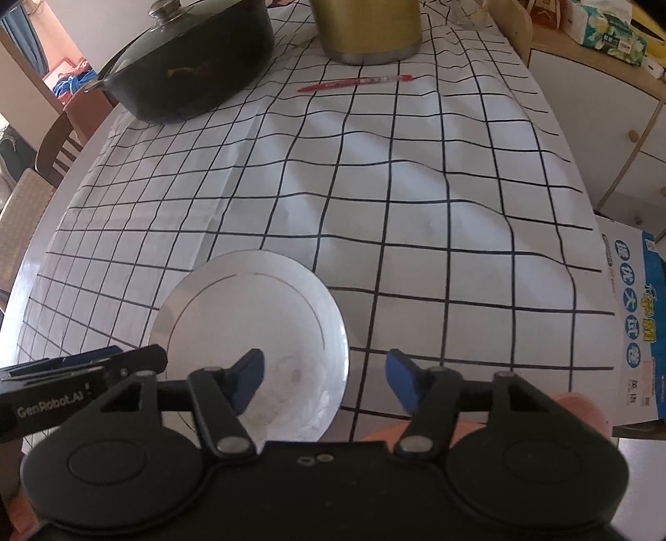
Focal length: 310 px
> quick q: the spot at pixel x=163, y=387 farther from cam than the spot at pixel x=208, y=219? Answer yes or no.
no
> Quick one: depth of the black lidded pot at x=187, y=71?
~274 mm
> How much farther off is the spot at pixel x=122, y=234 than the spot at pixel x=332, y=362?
~110 mm
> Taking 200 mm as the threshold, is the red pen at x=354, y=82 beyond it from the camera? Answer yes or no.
yes
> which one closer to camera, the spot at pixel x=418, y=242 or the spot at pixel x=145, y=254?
the spot at pixel x=418, y=242
